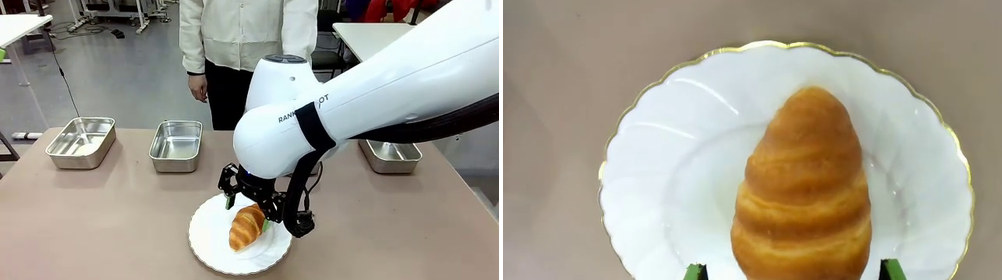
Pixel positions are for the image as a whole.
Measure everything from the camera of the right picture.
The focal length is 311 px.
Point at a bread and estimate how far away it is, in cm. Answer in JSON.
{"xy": [802, 204], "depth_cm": 12.2}
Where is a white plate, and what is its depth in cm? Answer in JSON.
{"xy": [658, 196], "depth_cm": 16.7}
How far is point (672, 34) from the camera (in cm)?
13.0
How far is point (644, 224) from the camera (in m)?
0.178
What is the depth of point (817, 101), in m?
0.114
